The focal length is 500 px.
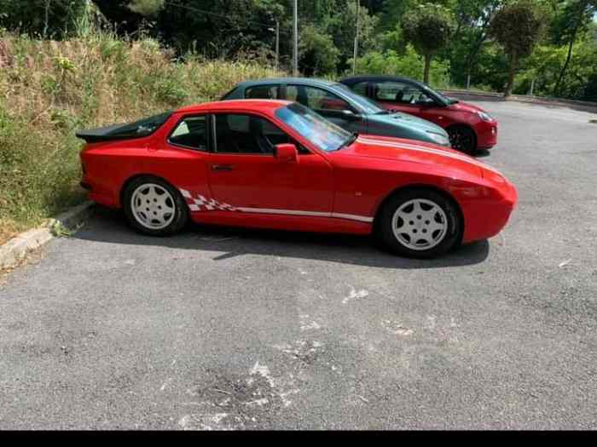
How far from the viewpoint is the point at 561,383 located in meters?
2.85

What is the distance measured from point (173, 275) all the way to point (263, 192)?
1.15 m

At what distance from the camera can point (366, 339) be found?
331cm

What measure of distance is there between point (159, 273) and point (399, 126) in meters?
4.42

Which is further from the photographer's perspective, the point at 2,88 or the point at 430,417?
the point at 2,88

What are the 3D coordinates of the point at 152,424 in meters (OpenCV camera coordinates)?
(-0.75, 1.03, 2.57)

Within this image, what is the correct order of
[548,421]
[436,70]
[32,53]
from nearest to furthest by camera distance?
[548,421] → [32,53] → [436,70]

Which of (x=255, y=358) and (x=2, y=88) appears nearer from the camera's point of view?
(x=255, y=358)

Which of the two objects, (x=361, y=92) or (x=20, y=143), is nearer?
(x=20, y=143)

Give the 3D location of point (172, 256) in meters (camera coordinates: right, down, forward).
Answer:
(-1.17, 0.31, 4.69)

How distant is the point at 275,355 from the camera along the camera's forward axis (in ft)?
10.3

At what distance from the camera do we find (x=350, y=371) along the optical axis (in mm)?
2980

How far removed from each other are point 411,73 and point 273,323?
29857 millimetres

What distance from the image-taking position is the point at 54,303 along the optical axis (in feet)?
12.6

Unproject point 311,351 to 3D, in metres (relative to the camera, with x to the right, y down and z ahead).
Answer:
(0.08, 0.81, 3.19)

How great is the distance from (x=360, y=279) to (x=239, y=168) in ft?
5.25

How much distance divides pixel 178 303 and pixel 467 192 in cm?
261

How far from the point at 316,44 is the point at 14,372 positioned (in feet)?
167

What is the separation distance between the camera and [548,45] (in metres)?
35.6

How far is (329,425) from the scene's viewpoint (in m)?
2.55

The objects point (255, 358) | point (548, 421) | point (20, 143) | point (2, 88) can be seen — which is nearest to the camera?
point (548, 421)

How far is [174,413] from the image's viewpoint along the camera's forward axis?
2.65 meters

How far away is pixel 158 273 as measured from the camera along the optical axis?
433cm
